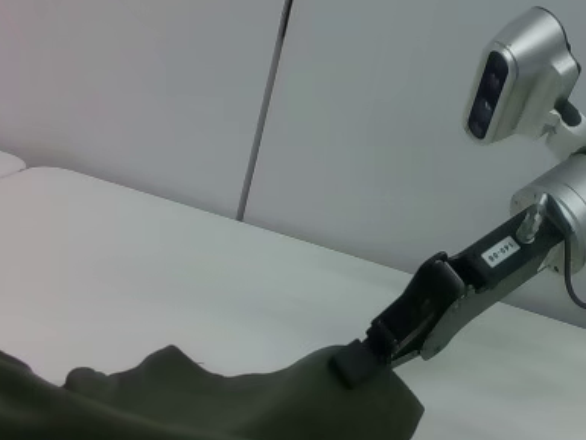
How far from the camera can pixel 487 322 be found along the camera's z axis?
2.314ft

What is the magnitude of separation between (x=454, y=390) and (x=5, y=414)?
0.907ft

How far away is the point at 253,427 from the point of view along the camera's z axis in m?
0.449

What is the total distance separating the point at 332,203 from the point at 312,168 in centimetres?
3.4

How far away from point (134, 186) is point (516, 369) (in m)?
0.367

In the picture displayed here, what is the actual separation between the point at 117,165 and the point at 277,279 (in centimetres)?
21.0

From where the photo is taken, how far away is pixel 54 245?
0.651 m

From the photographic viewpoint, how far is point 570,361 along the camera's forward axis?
66.9 cm

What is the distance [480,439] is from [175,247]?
0.284 metres

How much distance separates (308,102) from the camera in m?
0.761

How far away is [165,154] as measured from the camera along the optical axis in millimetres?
801

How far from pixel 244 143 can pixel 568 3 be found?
0.282 metres

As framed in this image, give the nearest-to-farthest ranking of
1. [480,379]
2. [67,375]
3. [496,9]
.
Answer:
[67,375] → [480,379] → [496,9]

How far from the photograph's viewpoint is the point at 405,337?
485 millimetres

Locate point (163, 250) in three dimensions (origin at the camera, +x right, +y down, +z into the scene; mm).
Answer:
(-95, 22, 690)

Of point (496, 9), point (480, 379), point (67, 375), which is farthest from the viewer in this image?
point (496, 9)

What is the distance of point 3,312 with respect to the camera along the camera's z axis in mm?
542

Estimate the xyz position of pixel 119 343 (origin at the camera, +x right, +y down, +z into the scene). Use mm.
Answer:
(-98, 70, 536)

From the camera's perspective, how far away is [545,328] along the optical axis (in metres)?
0.724

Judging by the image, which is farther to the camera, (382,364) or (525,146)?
(525,146)

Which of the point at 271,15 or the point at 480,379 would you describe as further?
the point at 271,15

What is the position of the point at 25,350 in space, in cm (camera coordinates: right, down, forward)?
(-14.2, 7.0, 50.6)

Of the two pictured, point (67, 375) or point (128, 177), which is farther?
point (128, 177)
